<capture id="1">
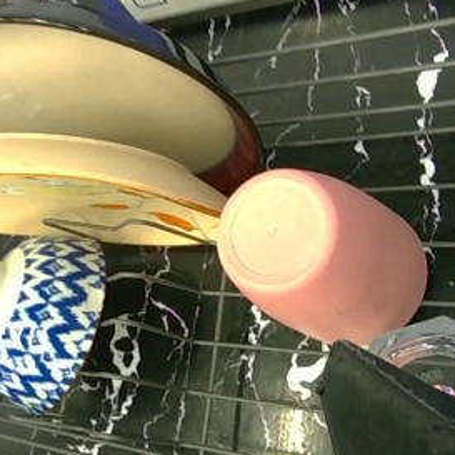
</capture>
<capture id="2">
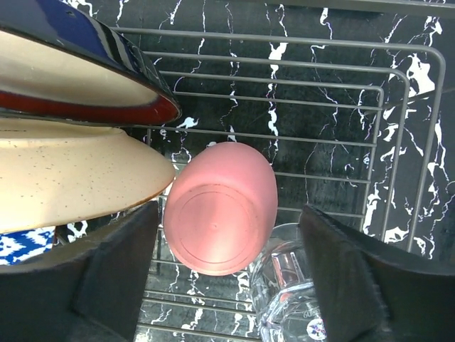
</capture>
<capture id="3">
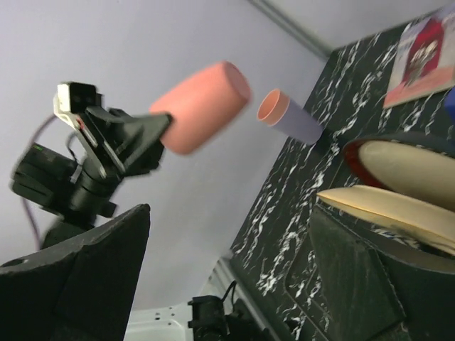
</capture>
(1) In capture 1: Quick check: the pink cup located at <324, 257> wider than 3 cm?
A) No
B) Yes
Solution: B)
